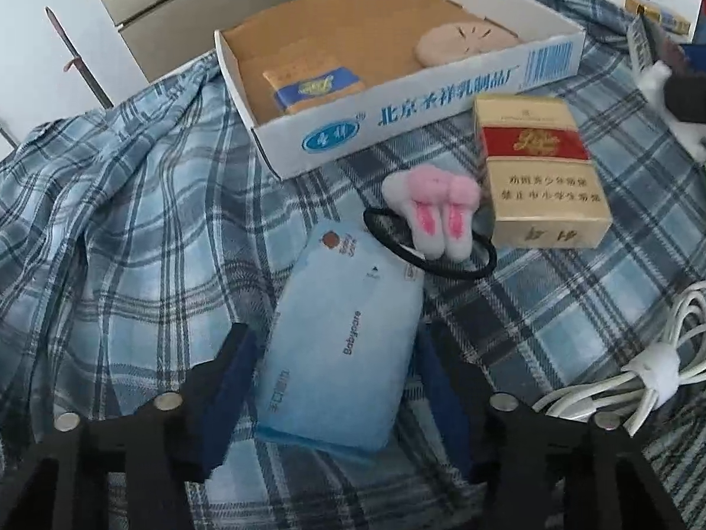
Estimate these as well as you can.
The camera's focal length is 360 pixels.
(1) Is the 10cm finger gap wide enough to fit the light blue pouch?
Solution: Yep
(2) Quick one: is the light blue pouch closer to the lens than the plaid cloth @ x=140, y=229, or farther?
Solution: closer
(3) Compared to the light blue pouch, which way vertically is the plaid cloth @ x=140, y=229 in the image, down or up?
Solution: up
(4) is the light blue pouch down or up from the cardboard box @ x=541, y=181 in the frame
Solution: down
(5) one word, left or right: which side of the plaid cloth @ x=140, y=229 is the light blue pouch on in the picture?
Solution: right
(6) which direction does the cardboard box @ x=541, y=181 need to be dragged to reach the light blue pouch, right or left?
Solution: left
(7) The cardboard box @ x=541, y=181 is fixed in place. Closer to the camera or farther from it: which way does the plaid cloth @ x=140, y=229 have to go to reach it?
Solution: closer
